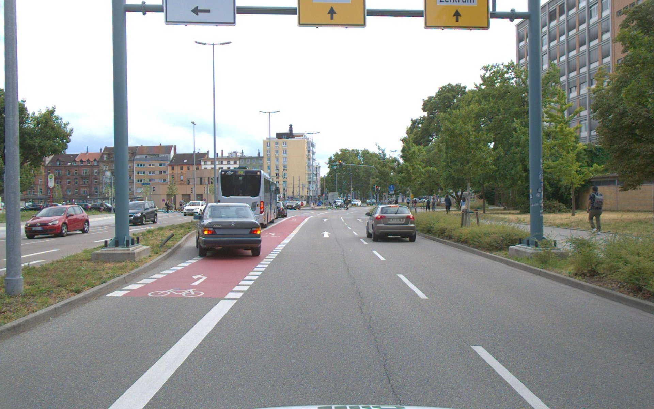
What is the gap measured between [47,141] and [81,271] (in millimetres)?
45564

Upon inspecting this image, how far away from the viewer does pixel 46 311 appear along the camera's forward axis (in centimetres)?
698

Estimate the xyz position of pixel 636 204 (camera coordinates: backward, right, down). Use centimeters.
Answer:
(-4469, 2468, 25)

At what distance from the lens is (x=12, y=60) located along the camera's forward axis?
8327mm

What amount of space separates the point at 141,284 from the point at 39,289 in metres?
1.79

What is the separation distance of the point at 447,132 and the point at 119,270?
14415 mm

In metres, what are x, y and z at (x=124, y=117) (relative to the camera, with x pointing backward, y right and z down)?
(-13.50, -5.10, -1.96)

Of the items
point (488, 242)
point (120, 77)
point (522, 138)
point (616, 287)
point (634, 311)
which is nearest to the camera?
point (634, 311)

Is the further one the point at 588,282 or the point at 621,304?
the point at 588,282

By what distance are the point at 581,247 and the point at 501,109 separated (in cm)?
3355

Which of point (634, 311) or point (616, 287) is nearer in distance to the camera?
point (634, 311)

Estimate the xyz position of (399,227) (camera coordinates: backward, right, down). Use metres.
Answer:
(-21.40, 2.60, 0.98)

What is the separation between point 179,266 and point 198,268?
0.69 metres

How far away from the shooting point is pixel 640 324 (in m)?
6.93

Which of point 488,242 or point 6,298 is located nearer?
point 6,298

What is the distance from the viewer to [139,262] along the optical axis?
41.1 feet

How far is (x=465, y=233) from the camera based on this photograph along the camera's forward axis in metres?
19.1

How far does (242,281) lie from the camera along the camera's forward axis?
1072cm

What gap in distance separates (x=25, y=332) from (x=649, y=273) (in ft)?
29.0

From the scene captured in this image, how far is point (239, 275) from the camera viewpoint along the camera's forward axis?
11.4 m

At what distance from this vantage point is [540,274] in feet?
38.5

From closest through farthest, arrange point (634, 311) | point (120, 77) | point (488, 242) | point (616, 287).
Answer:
point (634, 311) < point (616, 287) < point (120, 77) < point (488, 242)

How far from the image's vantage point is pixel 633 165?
27494mm
